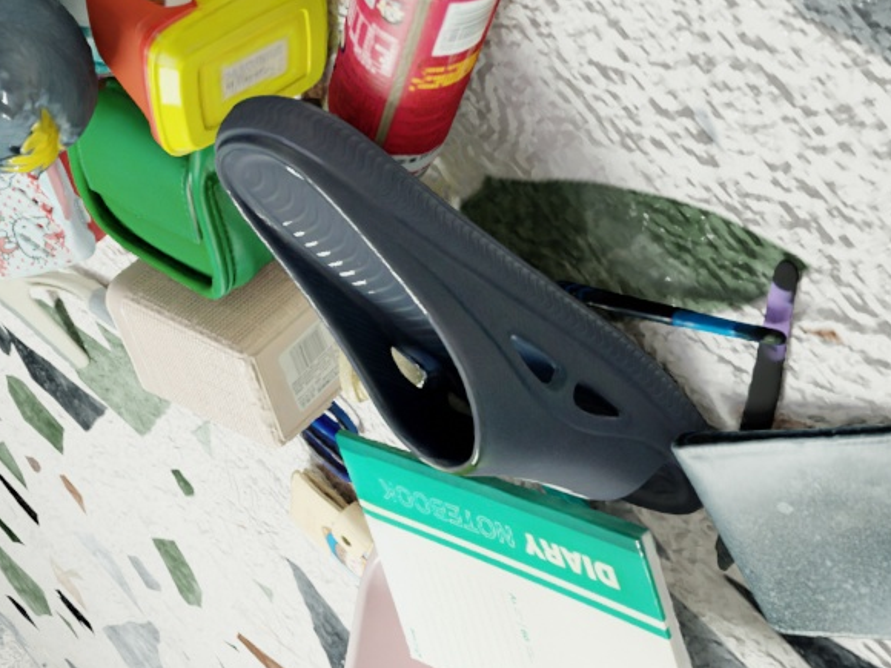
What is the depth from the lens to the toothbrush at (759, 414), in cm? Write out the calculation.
Edge pixels: (793, 257), (726, 570)
Physical size parallel to the image plane ≈ 12.8 cm
Apparent size = √((793 − 726)² + (570 − 257)²) = 320 px
Focal length ≈ 1410 px
Distance from the camera = focal length × physical size ÷ apparent size = 1410 × 12.8 ÷ 320 = 56.4 cm
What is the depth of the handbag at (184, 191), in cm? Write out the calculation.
Edge pixels: (81, 135), (271, 261)
Physical size parallel to the image plane ≈ 12.1 cm
Apparent size = √((271 − 81)² + (261 − 135)²) = 228 px
Distance from the camera = focal length × physical size ÷ apparent size = 1410 × 12.1 ÷ 228 = 74.8 cm
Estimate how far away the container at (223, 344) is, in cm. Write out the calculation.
Edge pixels: (126, 350), (339, 352)
Physical size parallel to the image plane ≈ 12.0 cm
Apparent size = √((339 − 126)² + (352 − 350)²) = 213 px
Distance from the camera = focal length × physical size ÷ apparent size = 1410 × 12.0 ÷ 213 = 79.4 cm
